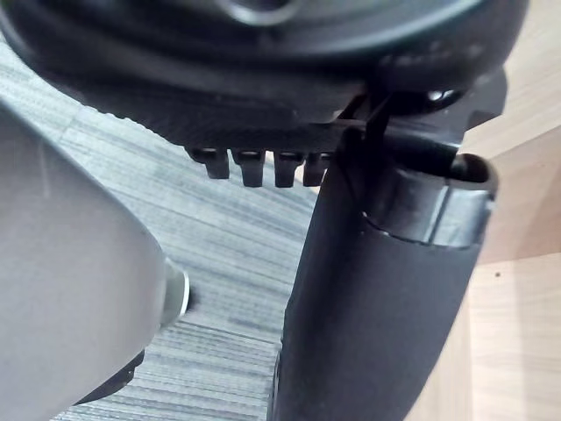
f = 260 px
[request] In this picture, how far from the camera is point (478, 183)?
[reply] approx. 0.038 m
[request] Is point (56, 367) at less than 0.042 m from the camera?
[reply] no
[request] Can you measure point (100, 357) to point (201, 332)?
[reply] approx. 0.404 m
[request] Determine whether point (100, 357) is positioned at a distance of less than 0.055 m from the camera.
[reply] no
[request] Ranking point (201, 332) and point (19, 219) by distance from the camera, which comes out farther?
[reply] point (201, 332)
